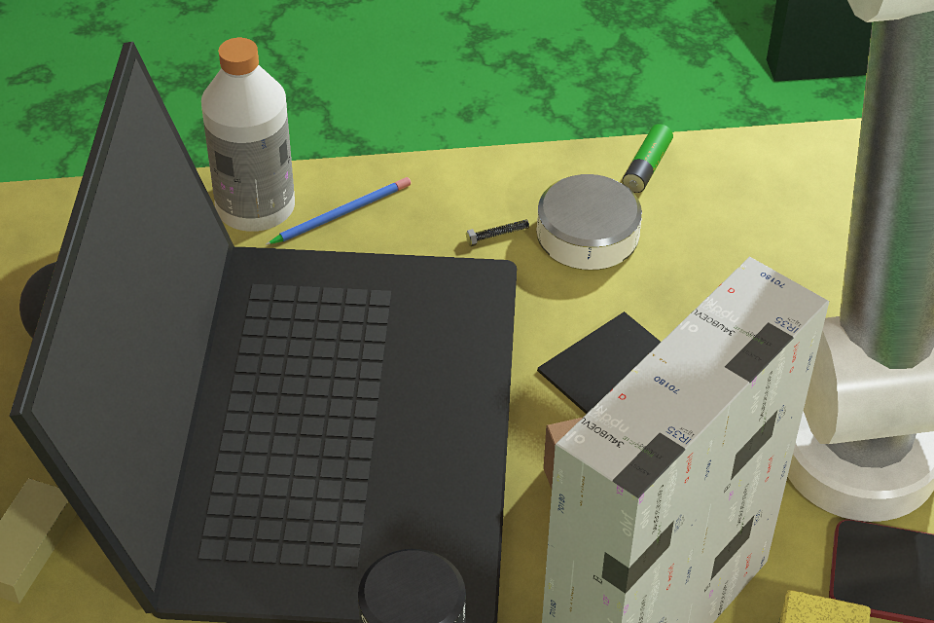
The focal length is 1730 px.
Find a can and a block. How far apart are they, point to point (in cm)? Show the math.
Can: pixel (589, 222), depth ≈ 140.2 cm
Block: pixel (30, 535), depth ≈ 120.5 cm
Gap across the image ≈ 46.2 cm
Depth gap = 140.2 − 120.5 = 19.7 cm
Total distance = √(gap across the image² + depth gap²) = √(46.2² + 19.7²) = 50.2 cm
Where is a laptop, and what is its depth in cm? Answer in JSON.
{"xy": [261, 394], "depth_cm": 130.6}
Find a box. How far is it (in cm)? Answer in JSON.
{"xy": [685, 461], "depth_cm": 95.8}
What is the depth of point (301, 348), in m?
1.337
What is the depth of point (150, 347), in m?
1.222
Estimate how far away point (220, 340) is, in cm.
134.3
